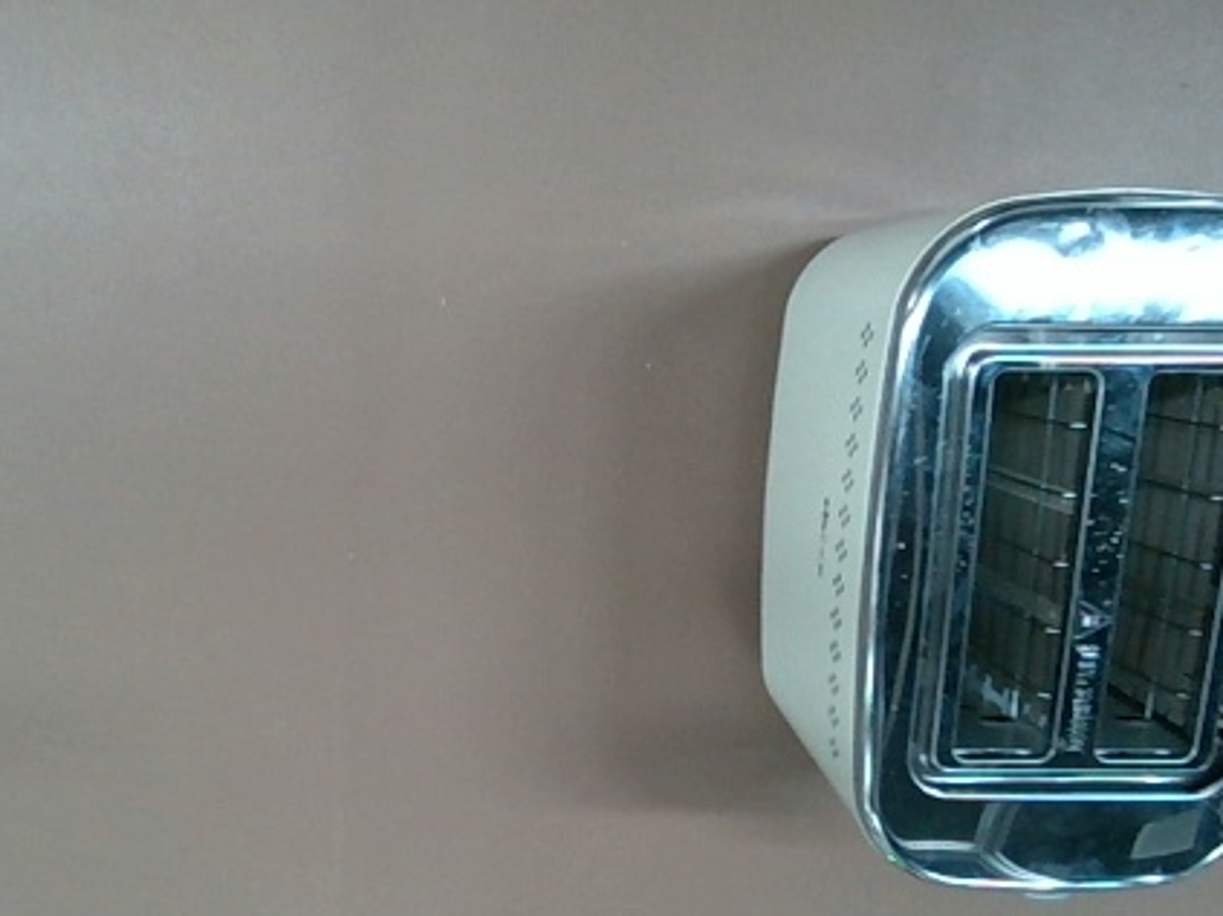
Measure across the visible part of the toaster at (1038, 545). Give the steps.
Actual size ≈ 24.6 cm
Endpoints: (1001, 886), (1078, 194)
Size in the image = √((1078 − 1001)² + (886 − 194)²) = 696 px
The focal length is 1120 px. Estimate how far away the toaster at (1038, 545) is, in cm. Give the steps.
Distance = focal length × actual size / size in the image = 1120 × 24.6 / 696 = 39.6 cm
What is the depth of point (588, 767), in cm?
59.5
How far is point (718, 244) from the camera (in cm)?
53.6
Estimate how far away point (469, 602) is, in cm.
57.5
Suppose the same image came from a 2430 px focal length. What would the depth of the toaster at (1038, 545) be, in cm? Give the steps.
Distance = focal length × actual size / size in the image = 2430 × 24.6 / 696 = 85.9 cm
